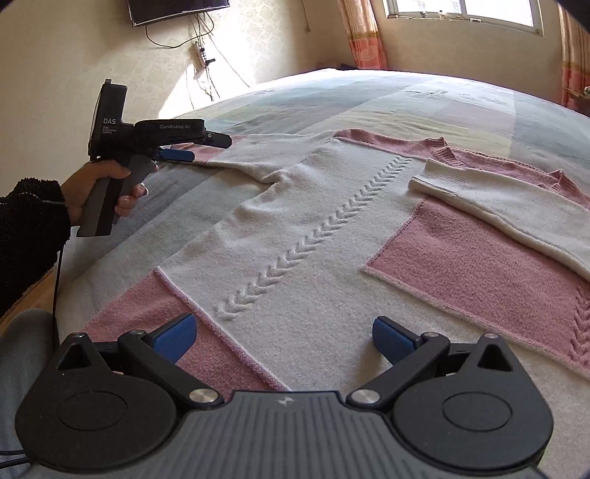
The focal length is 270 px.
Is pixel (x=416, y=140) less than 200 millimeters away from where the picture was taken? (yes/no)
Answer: no
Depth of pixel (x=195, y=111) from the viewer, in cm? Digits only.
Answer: 101.3
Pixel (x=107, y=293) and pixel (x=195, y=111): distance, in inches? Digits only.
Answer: 40.0
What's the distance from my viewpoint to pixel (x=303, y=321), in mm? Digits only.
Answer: 171
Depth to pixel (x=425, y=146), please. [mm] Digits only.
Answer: 326
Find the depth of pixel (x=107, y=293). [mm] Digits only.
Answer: 246
